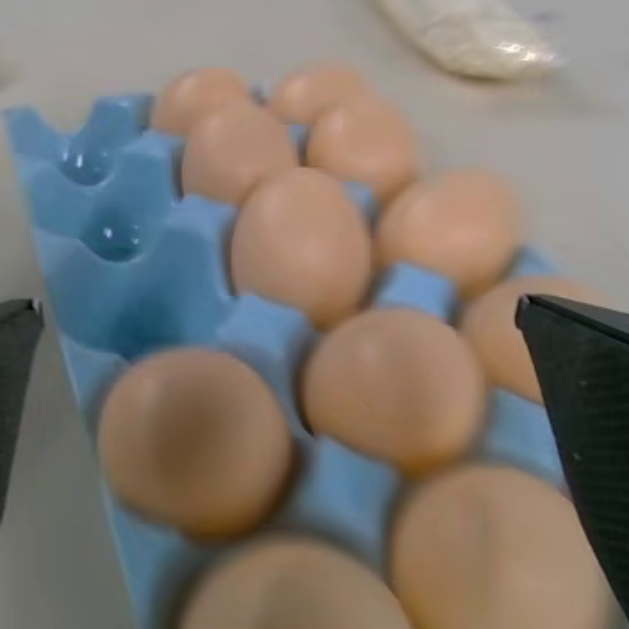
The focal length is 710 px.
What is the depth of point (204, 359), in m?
0.150
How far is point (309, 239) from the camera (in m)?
0.192
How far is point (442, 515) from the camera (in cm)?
13.8
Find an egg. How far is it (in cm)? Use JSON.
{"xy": [289, 619], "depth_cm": 11.5}
